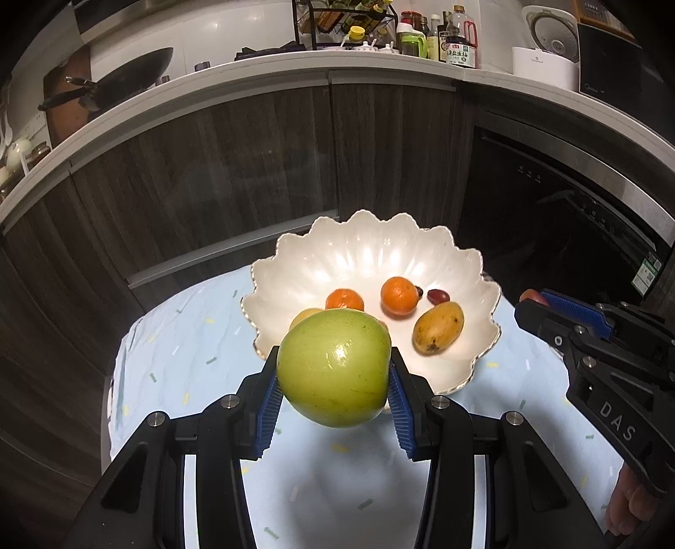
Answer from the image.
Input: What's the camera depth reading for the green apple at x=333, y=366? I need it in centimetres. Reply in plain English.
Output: The green apple at x=333, y=366 sits 8.2 cm from the camera.
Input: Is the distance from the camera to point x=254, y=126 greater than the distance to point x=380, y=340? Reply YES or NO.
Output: YES
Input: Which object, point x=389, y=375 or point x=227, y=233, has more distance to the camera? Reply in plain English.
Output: Given point x=389, y=375 and point x=227, y=233, the farther one from the lens is point x=227, y=233.
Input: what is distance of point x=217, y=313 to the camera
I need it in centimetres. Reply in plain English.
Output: The range from the camera to point x=217, y=313 is 34.1 cm.
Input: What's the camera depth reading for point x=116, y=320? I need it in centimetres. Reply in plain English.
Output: Point x=116, y=320 sits 55.7 cm from the camera.
